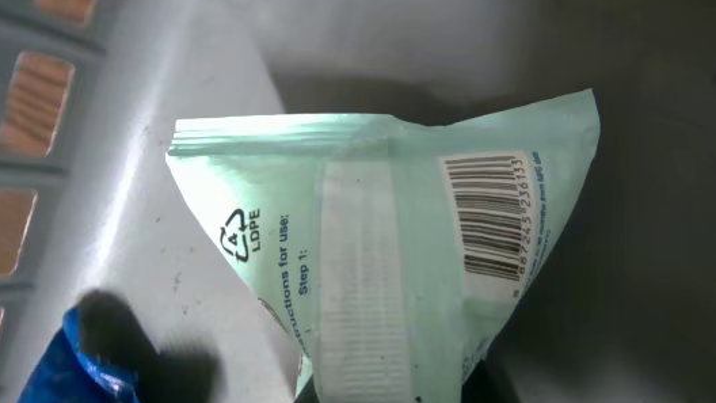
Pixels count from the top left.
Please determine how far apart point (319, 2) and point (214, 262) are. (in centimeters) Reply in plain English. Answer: The vector from point (319, 2) to point (214, 262) has a length of 7.8 cm.
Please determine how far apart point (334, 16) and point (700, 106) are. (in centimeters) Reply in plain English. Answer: The vector from point (334, 16) to point (700, 106) has a length of 8.9 cm.
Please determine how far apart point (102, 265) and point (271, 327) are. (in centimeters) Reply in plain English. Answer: The vector from point (102, 265) to point (271, 327) has a length of 6.3 cm.
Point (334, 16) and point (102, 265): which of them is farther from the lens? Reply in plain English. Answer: Looking at point (334, 16) and point (102, 265), the one further back is point (102, 265).
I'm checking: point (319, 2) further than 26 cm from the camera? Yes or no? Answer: no
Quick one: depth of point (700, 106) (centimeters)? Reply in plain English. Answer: Point (700, 106) appears at a camera distance of 8.7 cm.
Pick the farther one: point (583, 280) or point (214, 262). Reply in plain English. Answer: Of the pair point (583, 280) and point (214, 262), the one farther out is point (214, 262).
